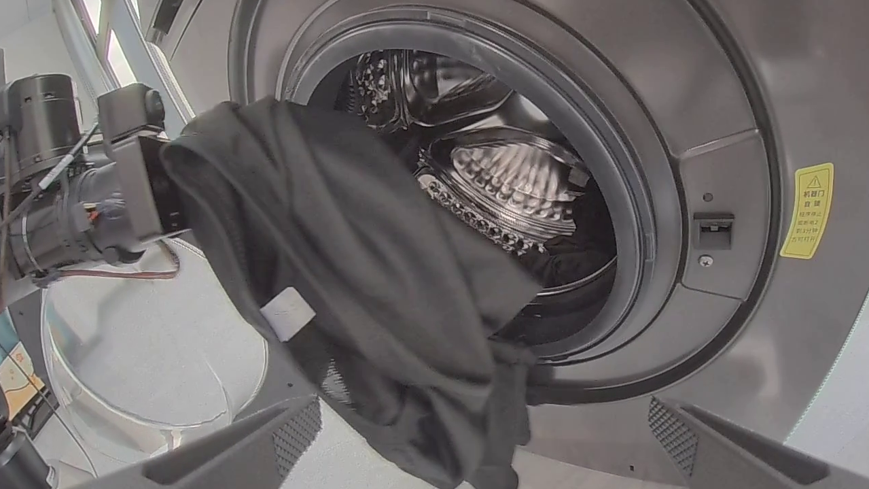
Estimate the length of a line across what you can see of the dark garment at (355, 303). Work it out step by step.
True size: about 11.3 cm
Edge pixels: (299, 362), (445, 211)
Size in the image = sqrt((445 - 299)^2 + (362 - 211)^2) = 210 px
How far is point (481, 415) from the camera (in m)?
0.206
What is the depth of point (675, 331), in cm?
22.3
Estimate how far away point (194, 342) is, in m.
0.334
